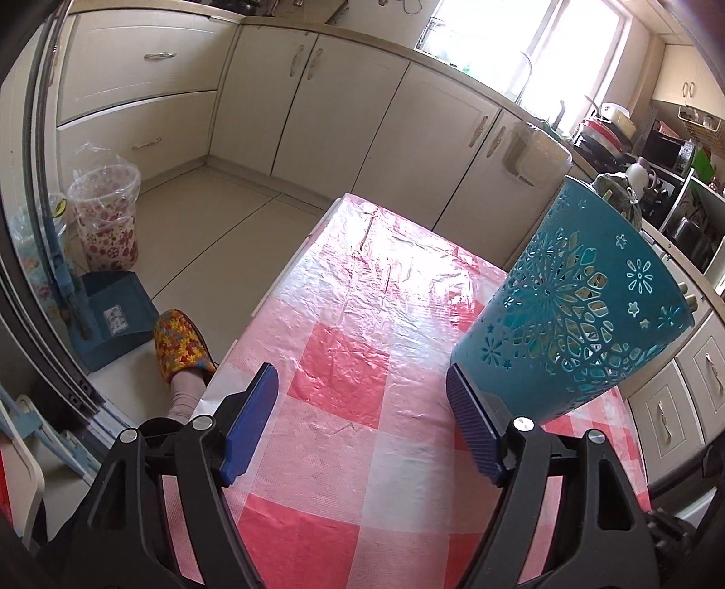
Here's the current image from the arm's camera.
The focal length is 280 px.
Depth estimate for the spot at pixel x=229, y=193, please. [centimeters] Round it. Answer in a sentence.
The camera's distance to the spot at pixel x=229, y=193 comes out to 104 cm.
Does the gap between the lens and the teal cut-out basket at x=571, y=312 exceed 26 cm? (yes/no)
No
Can you measure the teal cut-out basket at x=571, y=312 to the spot at pixel x=286, y=521, in centimeters? Round it. Answer in a sentence.
The 3D distance between the teal cut-out basket at x=571, y=312 and the spot at pixel x=286, y=521 comes to 17 cm.
Could you estimate how far the spot at pixel x=286, y=521 is from the camera, in centimeters? Round it. Answer in a sentence.
The picture puts the spot at pixel x=286, y=521 at a depth of 9 cm.
How far from the camera would you say the spot at pixel x=433, y=428 is, in centimeters? Round it. Answer in a sentence.
Measured from the camera, the spot at pixel x=433, y=428 is 16 cm away.
Say how far the spot at pixel x=581, y=295 is from the spot at pixel x=193, y=159. [centimeters] Round it. Answer in a sentence.
Between the spot at pixel x=581, y=295 and the spot at pixel x=193, y=159, the distance is 141 cm.
Check whether the spot at pixel x=327, y=435 lies at a greater depth than the spot at pixel x=193, y=159. (yes/no)
No
